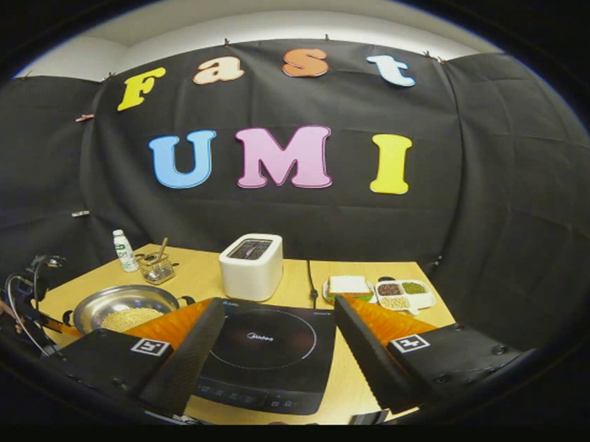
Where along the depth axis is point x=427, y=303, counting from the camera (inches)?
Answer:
17.5 in
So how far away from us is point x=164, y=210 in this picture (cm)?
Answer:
90.2 cm
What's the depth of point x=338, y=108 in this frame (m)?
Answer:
0.703 m
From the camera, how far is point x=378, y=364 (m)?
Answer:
0.064 m
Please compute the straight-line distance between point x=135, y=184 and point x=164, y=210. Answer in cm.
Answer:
23.8 cm
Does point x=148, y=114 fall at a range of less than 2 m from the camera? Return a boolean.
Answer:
True
